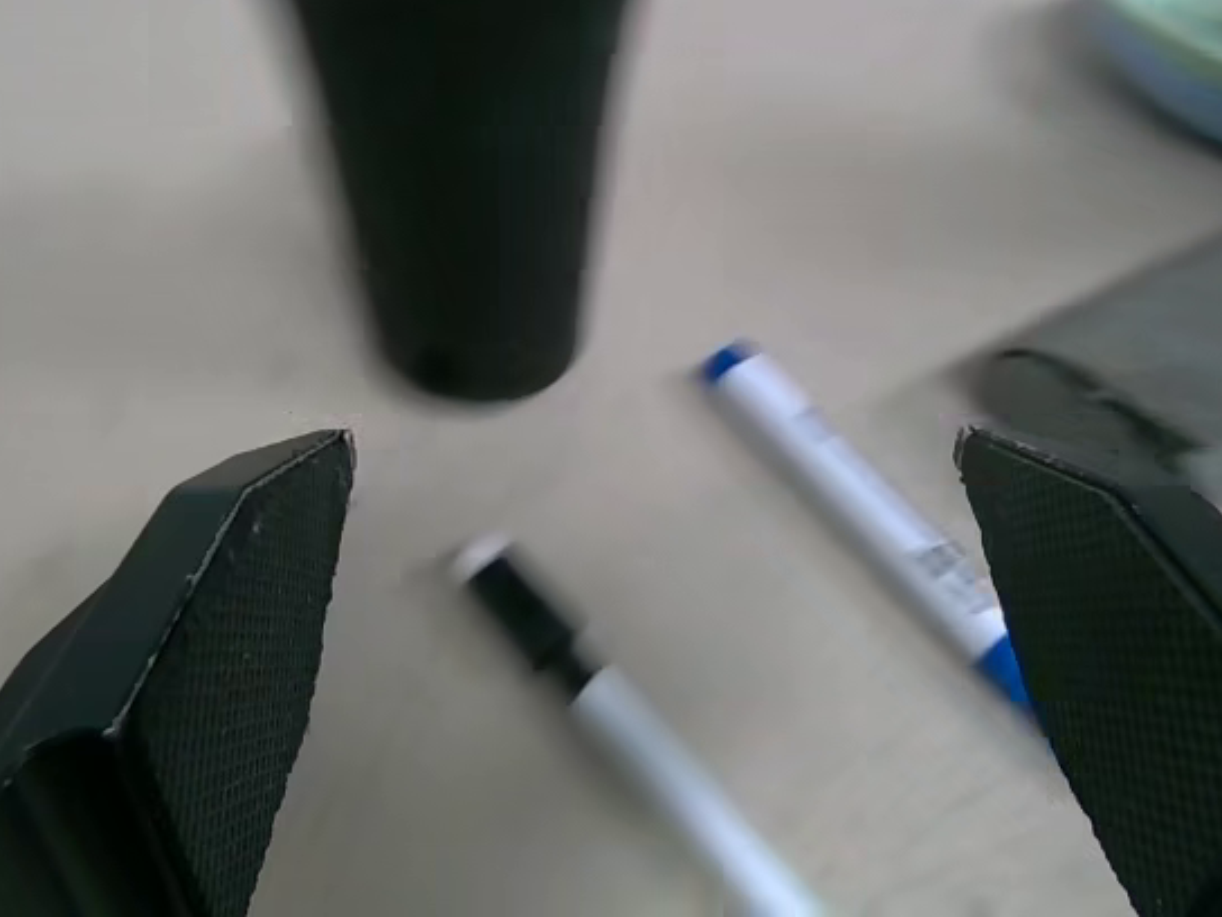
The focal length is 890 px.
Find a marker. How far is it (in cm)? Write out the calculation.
Position in the image: (612, 713)
Edge pixels: (612, 758), (659, 717)
Span in pixels = sqrt((659 - 612)**2 + (758 - 717)**2) = 62 px
True span ~ 1.1 cm
Distance from the camera = focal length * true span / span in pixels = 890 * 1.1 / 62 = 15.8 cm
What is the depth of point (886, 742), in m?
0.166
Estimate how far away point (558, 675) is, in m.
0.166
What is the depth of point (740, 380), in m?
0.211
